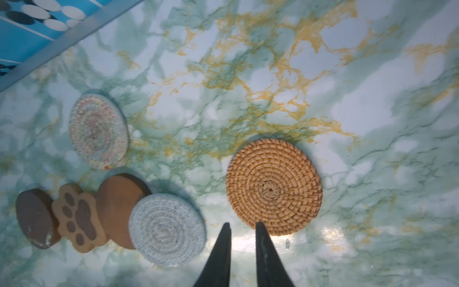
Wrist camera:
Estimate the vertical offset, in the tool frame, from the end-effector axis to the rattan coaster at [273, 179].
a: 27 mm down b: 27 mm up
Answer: a
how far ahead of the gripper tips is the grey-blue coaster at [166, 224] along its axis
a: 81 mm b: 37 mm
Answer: a
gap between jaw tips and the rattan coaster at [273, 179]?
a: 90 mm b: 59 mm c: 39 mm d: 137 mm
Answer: a
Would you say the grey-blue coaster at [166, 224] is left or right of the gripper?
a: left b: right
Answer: a
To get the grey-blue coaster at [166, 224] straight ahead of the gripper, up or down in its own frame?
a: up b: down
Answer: b
